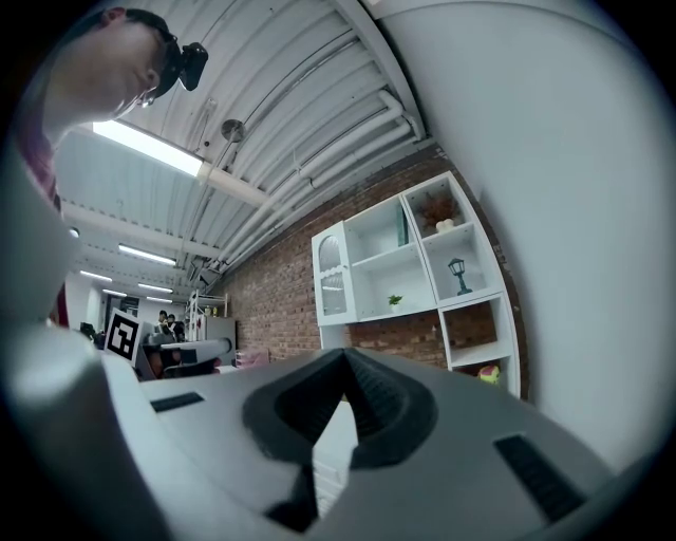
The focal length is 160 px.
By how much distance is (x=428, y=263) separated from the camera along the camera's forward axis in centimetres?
69.6

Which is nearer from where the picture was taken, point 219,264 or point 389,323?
point 389,323

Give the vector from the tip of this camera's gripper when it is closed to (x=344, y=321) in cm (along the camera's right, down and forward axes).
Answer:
(2.1, 25.0, 77.7)

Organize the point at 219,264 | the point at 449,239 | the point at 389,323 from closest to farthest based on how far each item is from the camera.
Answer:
the point at 449,239, the point at 389,323, the point at 219,264

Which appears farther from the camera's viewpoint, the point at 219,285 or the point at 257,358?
the point at 219,285

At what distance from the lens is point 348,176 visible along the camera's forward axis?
1413 mm

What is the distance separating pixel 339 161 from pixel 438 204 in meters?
1.032

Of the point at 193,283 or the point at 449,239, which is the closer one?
the point at 449,239

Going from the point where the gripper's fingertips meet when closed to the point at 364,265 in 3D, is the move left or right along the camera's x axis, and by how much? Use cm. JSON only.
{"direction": "right", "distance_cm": 14.4}

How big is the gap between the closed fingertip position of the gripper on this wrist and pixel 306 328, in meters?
1.524

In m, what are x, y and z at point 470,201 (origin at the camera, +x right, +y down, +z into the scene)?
(0.884, -0.465, 0.883)

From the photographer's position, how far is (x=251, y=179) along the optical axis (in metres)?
1.692

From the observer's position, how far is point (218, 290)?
365.4 cm

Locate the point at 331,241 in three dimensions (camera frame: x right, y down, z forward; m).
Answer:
(-0.078, -0.187, 1.091)

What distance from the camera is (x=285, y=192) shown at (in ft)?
4.892

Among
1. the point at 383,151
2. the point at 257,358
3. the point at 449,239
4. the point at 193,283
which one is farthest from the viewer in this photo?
the point at 193,283

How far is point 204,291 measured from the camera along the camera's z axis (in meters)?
3.297

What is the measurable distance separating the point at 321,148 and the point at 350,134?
0.579 meters

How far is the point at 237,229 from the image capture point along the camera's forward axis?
2537 mm

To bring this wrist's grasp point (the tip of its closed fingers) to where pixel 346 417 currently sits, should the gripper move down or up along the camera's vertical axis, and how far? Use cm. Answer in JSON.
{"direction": "down", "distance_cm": 59.8}

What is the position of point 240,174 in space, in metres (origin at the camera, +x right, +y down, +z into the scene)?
(-1.239, -1.138, 1.587)

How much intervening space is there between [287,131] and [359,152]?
78.6 cm

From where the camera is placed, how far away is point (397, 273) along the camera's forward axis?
3.349ft

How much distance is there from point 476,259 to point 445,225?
27.4cm

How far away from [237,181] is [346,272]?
1.794m

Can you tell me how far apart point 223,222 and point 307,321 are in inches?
89.15

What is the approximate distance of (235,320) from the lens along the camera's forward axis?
246.4 centimetres
